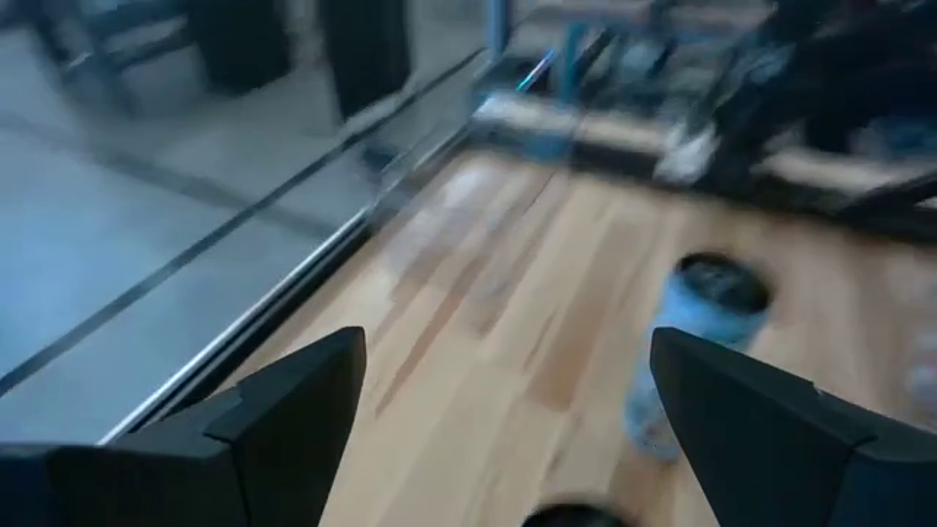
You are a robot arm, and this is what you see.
For the fingers to line up with the pale blue-white can near 706,316, the hand should shift 4.6 inches to the right.
Projected onto the approach axis, the distance from the fingertips to the pale blue-white can near 706,316 comes to 5.4 inches.
